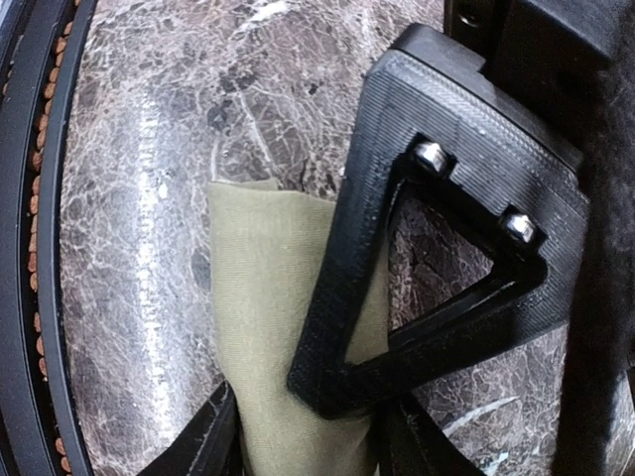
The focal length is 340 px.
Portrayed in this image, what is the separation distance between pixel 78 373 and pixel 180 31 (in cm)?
13.9

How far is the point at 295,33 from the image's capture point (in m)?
0.125

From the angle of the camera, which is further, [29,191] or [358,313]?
[29,191]

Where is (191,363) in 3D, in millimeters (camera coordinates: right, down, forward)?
(-39, 42, 104)

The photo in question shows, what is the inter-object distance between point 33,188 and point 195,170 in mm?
72

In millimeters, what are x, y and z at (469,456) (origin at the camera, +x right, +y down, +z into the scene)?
(71, 96, 116)

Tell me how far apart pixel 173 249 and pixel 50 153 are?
0.066 m

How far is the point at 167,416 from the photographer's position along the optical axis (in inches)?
3.92

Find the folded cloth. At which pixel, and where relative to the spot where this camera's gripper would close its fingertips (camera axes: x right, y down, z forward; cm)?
(268, 288), offset (-1.1, -3.9, -0.8)

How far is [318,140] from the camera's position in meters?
0.120

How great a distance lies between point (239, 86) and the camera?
0.387 feet

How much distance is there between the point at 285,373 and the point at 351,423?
0.024 metres

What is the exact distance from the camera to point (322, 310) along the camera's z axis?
0.076 metres

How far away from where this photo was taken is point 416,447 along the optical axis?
0.222 ft

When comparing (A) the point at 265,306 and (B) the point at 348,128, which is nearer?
(A) the point at 265,306

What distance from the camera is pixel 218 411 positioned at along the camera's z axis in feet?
0.263

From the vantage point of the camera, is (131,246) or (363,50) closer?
(131,246)

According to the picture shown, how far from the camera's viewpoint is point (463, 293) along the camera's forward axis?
0.089m
